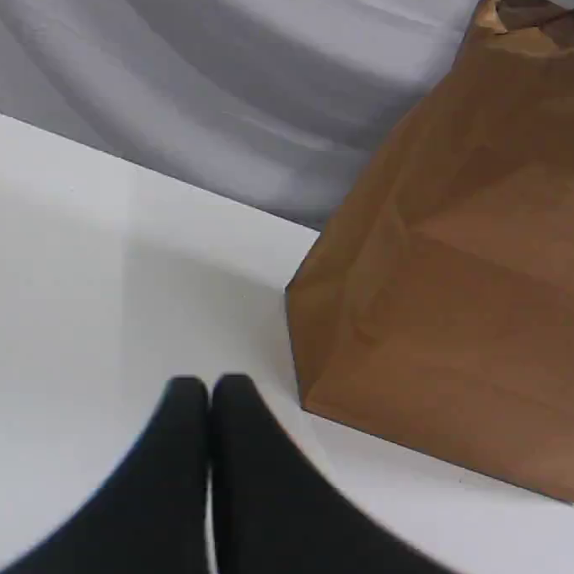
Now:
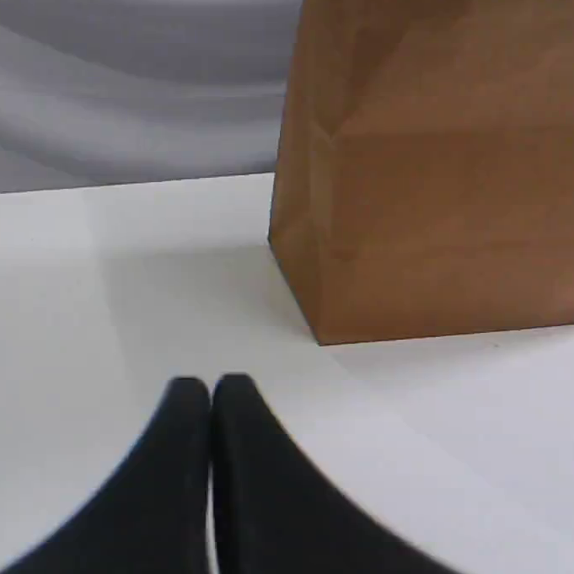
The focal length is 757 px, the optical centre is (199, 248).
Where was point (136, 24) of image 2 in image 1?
[233, 36]
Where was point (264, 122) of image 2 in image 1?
[302, 173]
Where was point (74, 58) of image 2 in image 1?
[162, 39]
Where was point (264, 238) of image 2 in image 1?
[282, 286]
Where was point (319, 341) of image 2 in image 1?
[302, 405]
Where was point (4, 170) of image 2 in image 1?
[50, 110]
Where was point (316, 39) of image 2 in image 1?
[429, 134]
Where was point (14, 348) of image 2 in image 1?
[25, 286]
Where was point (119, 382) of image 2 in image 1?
[111, 362]
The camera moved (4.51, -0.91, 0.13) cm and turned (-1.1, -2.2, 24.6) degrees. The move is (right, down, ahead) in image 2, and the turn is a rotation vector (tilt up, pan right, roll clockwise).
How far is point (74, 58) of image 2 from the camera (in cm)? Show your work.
Match in image 1: (162, 39)
Lens distortion: small
Corrected for the turn = (162, 39) rotated by (1.1, 2.2, -24.6) degrees = (103, 53)
Shift in x = 103 - 74 = 29 px
Pixels from centre = 103 - 199 = -96 px
Depth = (focal length * move right - pixels from centre * move ahead) / shift = (757 * 4.51 - (-96) * 0.13) / 29 = (3414.07 - (-12.48)) / 29 = 3426.55 / 29 = 118.2 cm
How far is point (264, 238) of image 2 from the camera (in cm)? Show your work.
Match in image 1: (282, 286)
Lens distortion: small
Corrected for the turn = (282, 286) rotated by (1.1, 2.2, -24.6) degrees = (316, 228)
Shift in x = 316 - 264 = 52 px
Pixels from centre = 316 - 199 = 117 px
Depth = (focal length * move right - pixels from centre * move ahead) / shift = (757 * 4.51 - 117 * 0.13) / 52 = (3414.07 - 15.21) / 52 = 3398.86 / 52 = 65.4 cm
